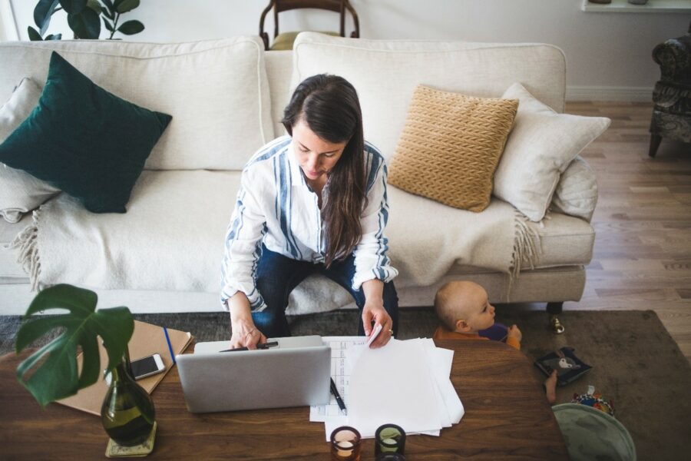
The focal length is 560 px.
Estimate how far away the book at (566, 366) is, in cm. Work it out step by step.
Opposite edges: (551, 351), (575, 380)
Real size parallel to the image plane ≈ 11.9 cm
Apparent size = √((575 − 551)² + (380 − 351)²) = 38 px
Depth = focal length × real size / apparent size = 560 × 11.9 / 38 = 175.4 cm
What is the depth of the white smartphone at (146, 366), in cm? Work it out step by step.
Opposite edges: (131, 371), (164, 361)
Real size parallel to the image plane ≈ 7.1 cm
Apparent size = √((164 − 131)² + (371 − 361)²) = 34 px
Depth = focal length × real size / apparent size = 560 × 7.1 / 34 = 116.9 cm
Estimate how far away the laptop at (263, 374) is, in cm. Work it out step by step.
Opposite edges: (179, 378), (330, 370)
Real size parallel to the image plane ≈ 27.8 cm
Apparent size = √((330 − 179)² + (378 − 370)²) = 151 px
Depth = focal length × real size / apparent size = 560 × 27.8 / 151 = 103.1 cm
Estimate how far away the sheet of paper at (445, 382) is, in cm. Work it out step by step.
Opposite edges: (440, 348), (454, 424)
Real size parallel to the image plane ≈ 16.1 cm
Apparent size = √((454 − 440)² + (424 − 348)²) = 77 px
Depth = focal length × real size / apparent size = 560 × 16.1 / 77 = 117.1 cm
